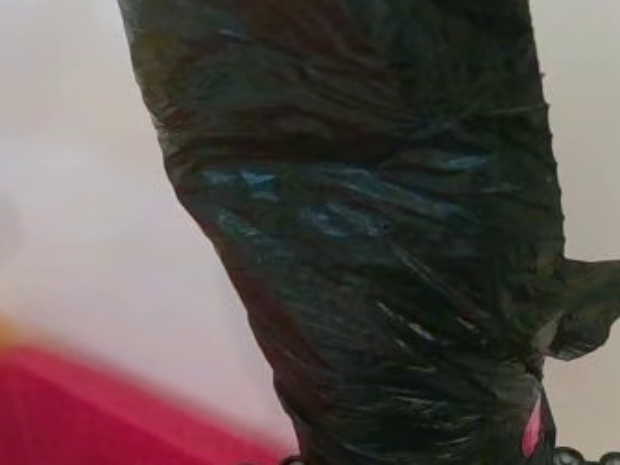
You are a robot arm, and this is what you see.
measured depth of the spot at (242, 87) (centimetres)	8.4
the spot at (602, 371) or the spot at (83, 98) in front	spot at (602, 371)
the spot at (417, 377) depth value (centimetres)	9.7
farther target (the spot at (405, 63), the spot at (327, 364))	spot at (327, 364)
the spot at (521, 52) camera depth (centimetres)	7.6
